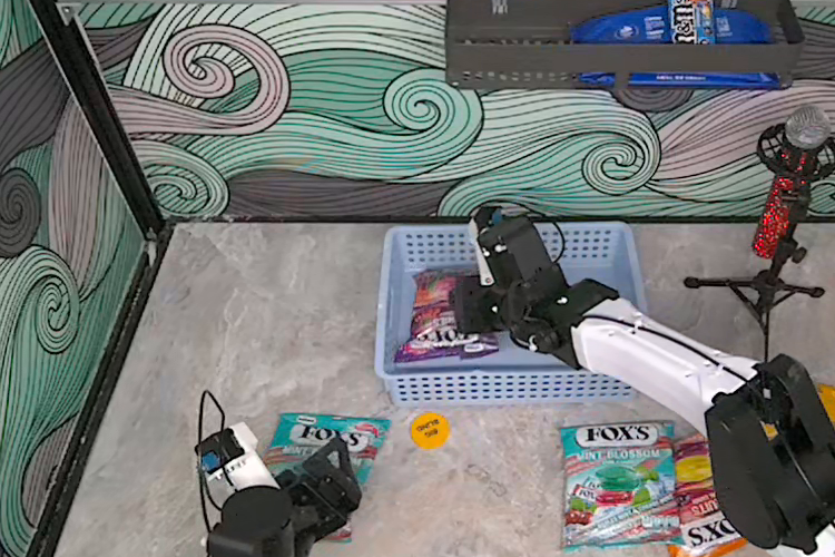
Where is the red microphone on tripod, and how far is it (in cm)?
(794, 154), 97.7 cm
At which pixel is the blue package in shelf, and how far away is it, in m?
(638, 25), 0.944 m
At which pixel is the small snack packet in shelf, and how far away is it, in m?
(691, 1), 0.928 m
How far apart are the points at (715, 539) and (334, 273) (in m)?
0.635
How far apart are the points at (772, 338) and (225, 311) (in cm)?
74.8
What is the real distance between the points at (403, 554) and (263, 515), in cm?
28.4
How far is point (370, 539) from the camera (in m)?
0.914
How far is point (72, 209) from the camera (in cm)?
106.5
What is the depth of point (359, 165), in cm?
124.2
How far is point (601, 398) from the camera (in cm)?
101.4
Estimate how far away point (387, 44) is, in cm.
106.0
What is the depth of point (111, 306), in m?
1.173
